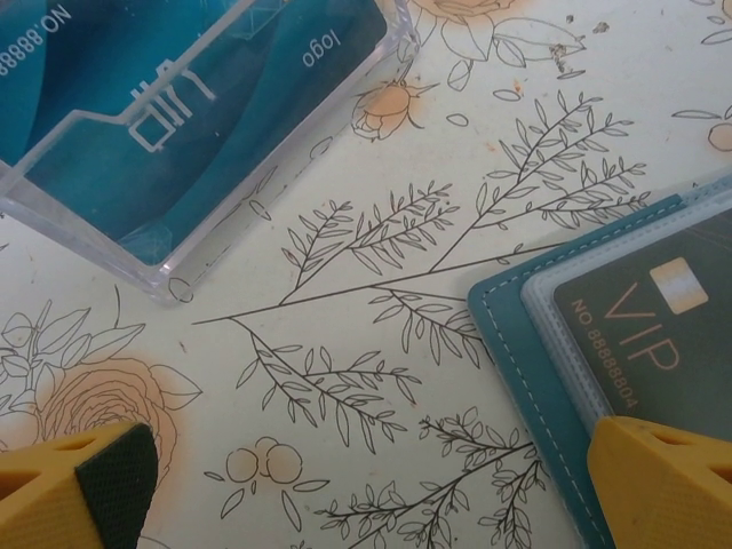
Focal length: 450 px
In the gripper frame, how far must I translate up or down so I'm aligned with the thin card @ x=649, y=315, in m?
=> 0.021 m up
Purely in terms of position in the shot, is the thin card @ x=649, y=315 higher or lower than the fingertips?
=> higher
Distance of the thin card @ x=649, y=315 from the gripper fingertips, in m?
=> about 0.067 m
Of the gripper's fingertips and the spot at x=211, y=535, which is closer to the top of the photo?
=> the gripper's fingertips
